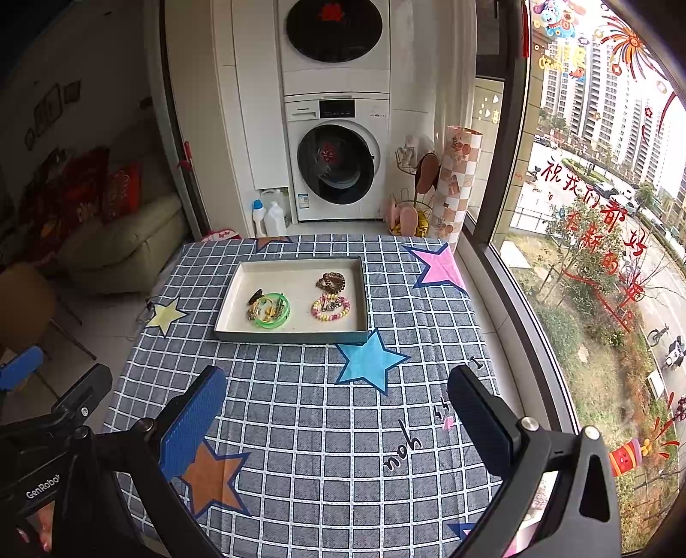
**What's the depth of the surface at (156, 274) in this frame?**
It's roughly 120.5 cm from the lens.

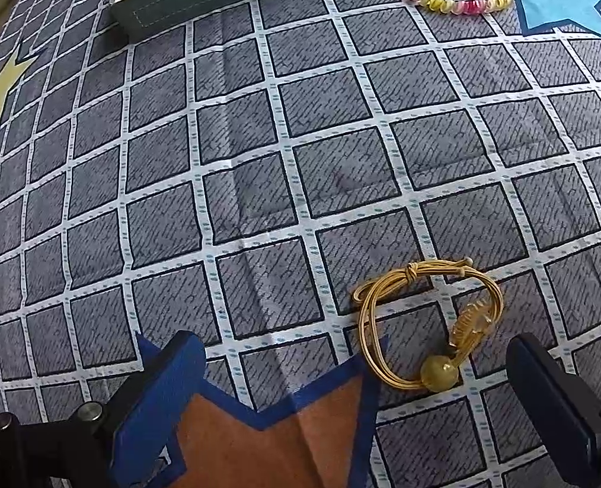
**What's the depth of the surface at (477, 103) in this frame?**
It's roughly 14.5 cm from the lens.

